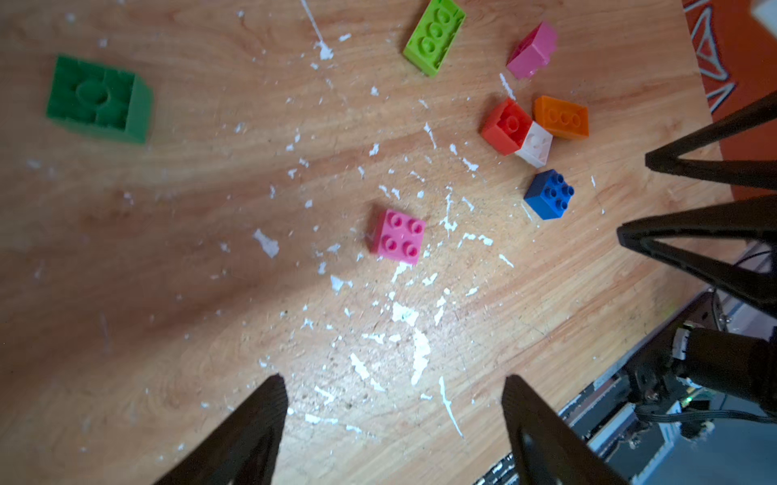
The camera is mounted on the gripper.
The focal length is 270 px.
Assuming the lime brick @ (x=435, y=35) and the green brick @ (x=100, y=98) were identical in real size, which would cover more pixels, the lime brick @ (x=435, y=35) or the green brick @ (x=100, y=98)?

the green brick

Scanning the image from right to left, is the green brick @ (x=100, y=98) passed before the lime brick @ (x=435, y=35)?

no

Imagine looking back at the camera from the far side of the scene. Would the green brick @ (x=100, y=98) be on your right or left compared to the pink brick @ (x=399, y=235)?

right

